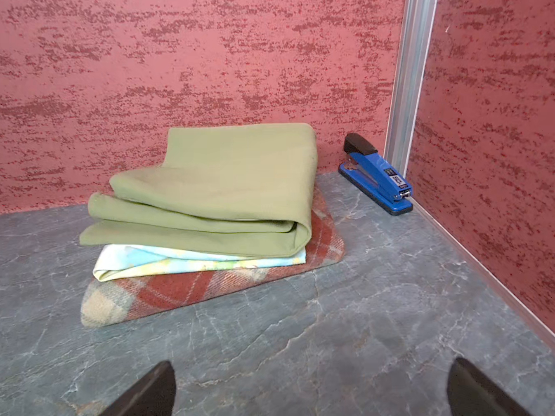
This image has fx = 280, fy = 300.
> To bring the olive-khaki skirt horizontally closer to the blue stapler, is moving it rightward in the image the wrong way? Return JSON.
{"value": "no"}
> If I put my fingers on the left side of the blue stapler, from the camera's view, are they between the blue stapler and the olive-khaki skirt? Return JSON.
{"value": "yes"}
